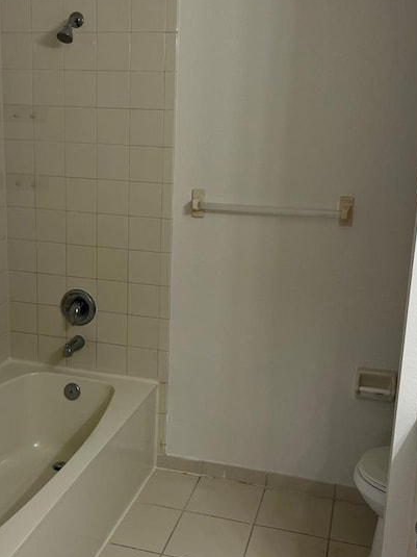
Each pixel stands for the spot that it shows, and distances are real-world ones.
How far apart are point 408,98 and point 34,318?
70.8 inches

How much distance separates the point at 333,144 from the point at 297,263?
18.6 inches

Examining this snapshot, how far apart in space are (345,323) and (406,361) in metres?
0.90

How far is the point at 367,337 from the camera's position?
2600 mm

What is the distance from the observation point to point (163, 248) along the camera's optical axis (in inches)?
107

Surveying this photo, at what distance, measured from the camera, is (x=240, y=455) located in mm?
2868

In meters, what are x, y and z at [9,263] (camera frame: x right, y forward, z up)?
(-0.89, 2.93, 0.07)

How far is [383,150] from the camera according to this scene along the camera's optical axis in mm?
2440

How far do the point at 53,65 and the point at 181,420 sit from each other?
1.59 m

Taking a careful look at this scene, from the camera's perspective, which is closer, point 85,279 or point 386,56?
point 386,56

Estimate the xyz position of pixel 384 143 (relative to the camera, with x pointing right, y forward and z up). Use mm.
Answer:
(637, 2434, 491)

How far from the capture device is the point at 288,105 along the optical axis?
2487mm

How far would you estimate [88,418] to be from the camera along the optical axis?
2879 millimetres

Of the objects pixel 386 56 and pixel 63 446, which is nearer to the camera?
pixel 386 56

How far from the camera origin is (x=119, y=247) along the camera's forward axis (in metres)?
2.78

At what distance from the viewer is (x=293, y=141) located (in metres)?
2.51

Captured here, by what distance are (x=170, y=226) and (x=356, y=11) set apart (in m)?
1.05

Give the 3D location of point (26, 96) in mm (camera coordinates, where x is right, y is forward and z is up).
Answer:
(-757, 2727, 757)

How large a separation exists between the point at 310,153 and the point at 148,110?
0.66m

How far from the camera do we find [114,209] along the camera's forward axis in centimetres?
274
